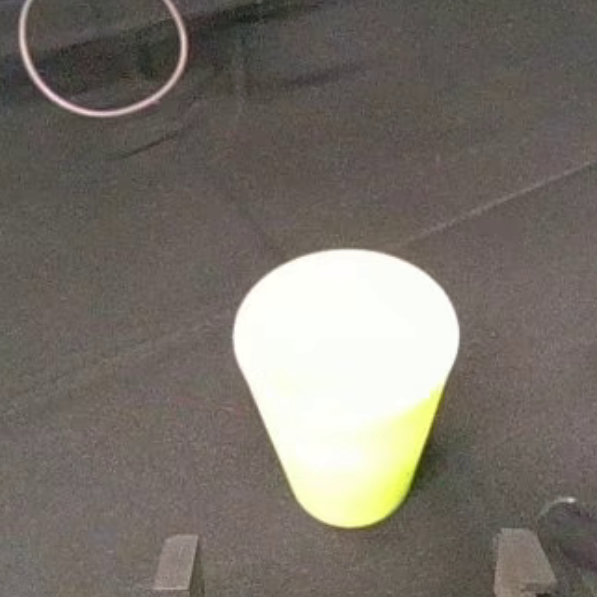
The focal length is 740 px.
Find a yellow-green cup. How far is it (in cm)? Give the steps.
Location: (322, 318)
Opposite edges: (311, 254), (409, 485)
Apparent span = √((409 - 311)² + (485 - 254)²) = 251 px
Physical span ≈ 8.3 cm
Depth = focal length × physical span / apparent span = 740 × 8.3 / 251 = 24.5 cm
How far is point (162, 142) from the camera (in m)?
0.417
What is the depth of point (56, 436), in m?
0.291
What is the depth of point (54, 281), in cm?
34.8
